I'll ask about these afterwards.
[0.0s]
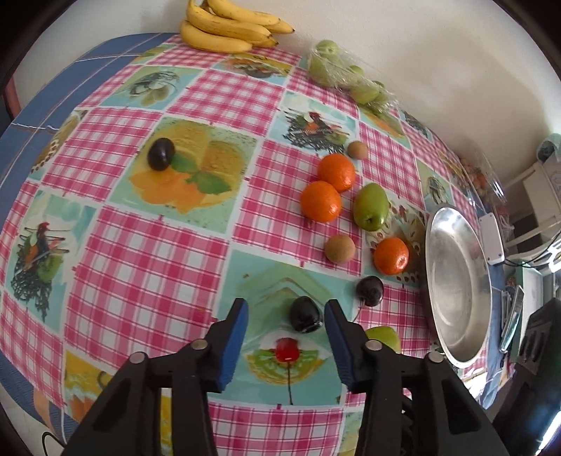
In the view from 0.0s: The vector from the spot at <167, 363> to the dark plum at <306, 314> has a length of 10 cm.
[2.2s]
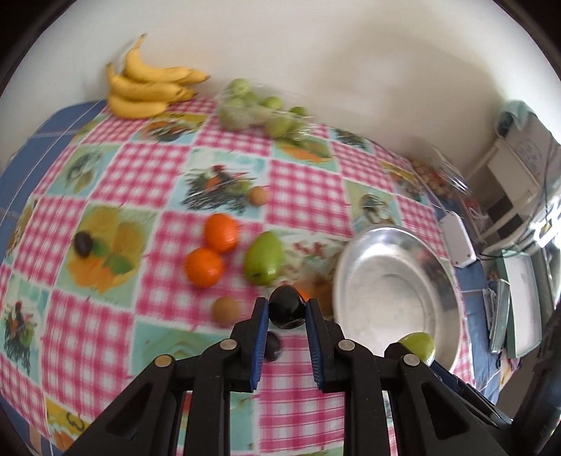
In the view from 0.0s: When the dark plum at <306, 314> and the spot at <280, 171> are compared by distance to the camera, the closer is the dark plum at <306, 314>.
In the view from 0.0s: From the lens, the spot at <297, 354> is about 15 cm away.
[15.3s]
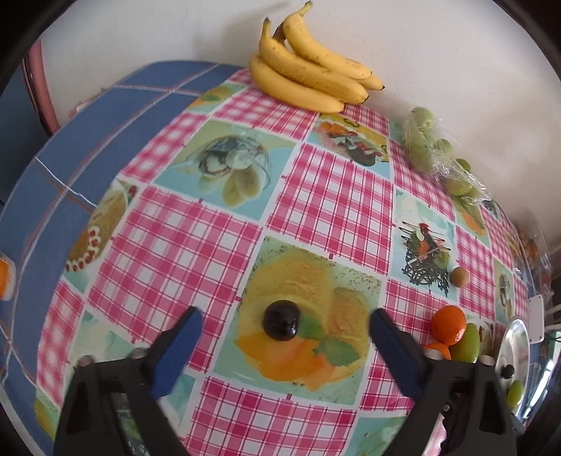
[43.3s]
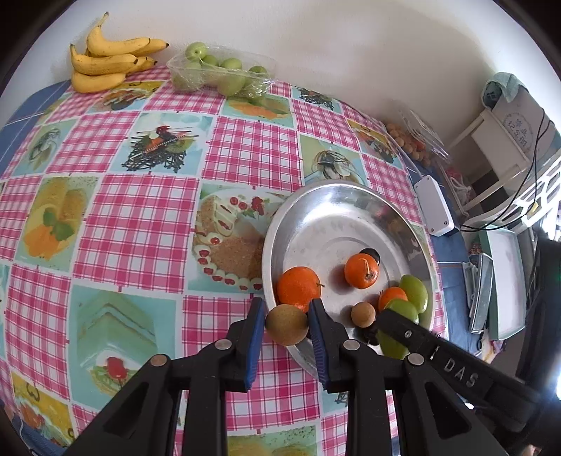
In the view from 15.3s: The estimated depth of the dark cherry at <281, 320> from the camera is 13 cm.
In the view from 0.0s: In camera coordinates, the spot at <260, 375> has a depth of 14 cm.
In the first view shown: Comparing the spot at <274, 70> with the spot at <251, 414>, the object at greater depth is the spot at <274, 70>.
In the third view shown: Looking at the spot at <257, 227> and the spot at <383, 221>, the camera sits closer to the spot at <257, 227>.
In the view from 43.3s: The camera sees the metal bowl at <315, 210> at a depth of 24 cm.
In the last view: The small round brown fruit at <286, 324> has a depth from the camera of 12 cm.
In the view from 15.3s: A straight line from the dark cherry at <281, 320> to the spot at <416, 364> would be 9 cm long.
